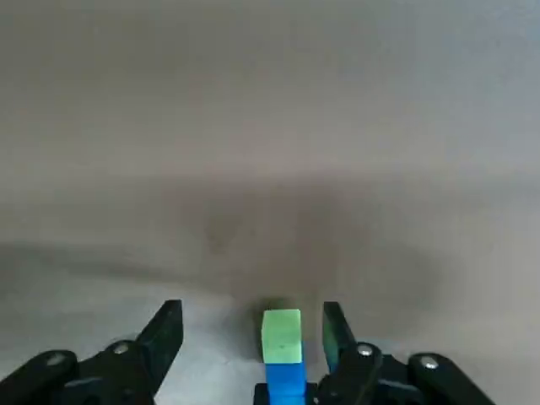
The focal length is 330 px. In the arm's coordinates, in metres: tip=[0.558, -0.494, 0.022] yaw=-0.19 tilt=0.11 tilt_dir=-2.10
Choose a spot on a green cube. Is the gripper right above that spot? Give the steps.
Green cube: pixel (280, 335)
Spot straight below the gripper: (258, 293)
Gap right in the image ≈ 0.012 m
Gap up in the image ≈ -0.010 m
Image right, in the arm's axes = (cos(yaw), sin(yaw)) = (cos(-0.19), sin(-0.19)) = (0.982, -0.189)
Image up, in the arm's axes = (-sin(yaw), cos(yaw)) = (0.189, 0.982)
Move = gap right × image right + gap up × image up = 0.012 × (0.982, -0.189) + (-0.010) × (0.189, 0.982) = (0.010, -0.012) m
New position = tip + move = (0.558, -0.494) + (0.010, -0.012) = (0.568, -0.506) m
Length of the move = √(0.010² + (-0.012)²) = 0.016 m
Lined up (within 0.02 m)? 0.016 < 0.02, so yes
